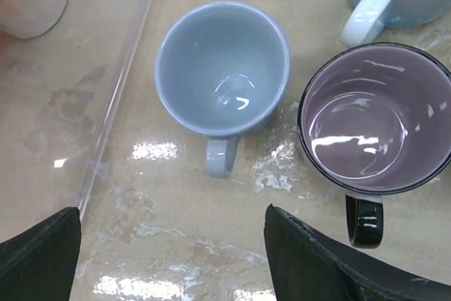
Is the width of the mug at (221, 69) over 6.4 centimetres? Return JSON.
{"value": true}

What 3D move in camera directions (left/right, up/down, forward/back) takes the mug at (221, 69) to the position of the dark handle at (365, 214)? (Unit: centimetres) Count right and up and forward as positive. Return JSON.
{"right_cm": 7.8, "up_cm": -10.4, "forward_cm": -6.5}

